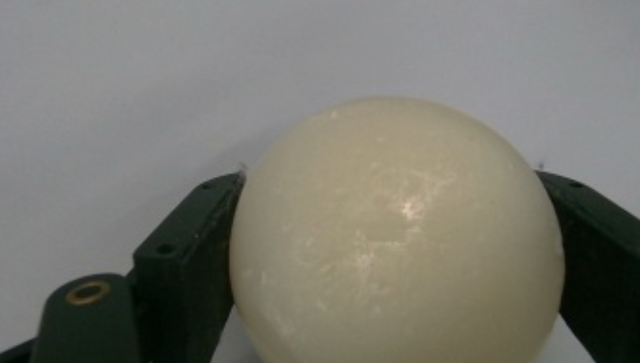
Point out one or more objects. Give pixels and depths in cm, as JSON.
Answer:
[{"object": "cream ball", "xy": [398, 253], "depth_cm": 6.9}]

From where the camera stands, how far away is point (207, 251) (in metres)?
0.07

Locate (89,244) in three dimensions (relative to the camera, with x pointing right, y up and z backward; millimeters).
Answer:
(-66, -18, -123)

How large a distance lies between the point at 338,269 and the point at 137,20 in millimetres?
137

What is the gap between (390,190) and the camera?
73mm

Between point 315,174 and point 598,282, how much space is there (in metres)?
0.05

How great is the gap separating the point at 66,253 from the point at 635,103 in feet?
0.63

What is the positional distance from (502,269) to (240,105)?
10.3cm

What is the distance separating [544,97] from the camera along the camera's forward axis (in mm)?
145

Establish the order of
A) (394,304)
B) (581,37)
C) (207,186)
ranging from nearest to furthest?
(394,304) → (207,186) → (581,37)

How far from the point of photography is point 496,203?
7.2 cm

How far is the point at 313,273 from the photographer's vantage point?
0.07m

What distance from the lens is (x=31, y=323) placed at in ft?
0.37

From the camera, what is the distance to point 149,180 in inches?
5.17

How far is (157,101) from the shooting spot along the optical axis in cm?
14.4

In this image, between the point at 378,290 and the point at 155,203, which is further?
the point at 155,203

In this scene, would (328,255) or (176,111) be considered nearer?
(328,255)

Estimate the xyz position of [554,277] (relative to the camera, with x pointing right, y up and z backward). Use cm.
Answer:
(4.2, -1.7, -7.2)
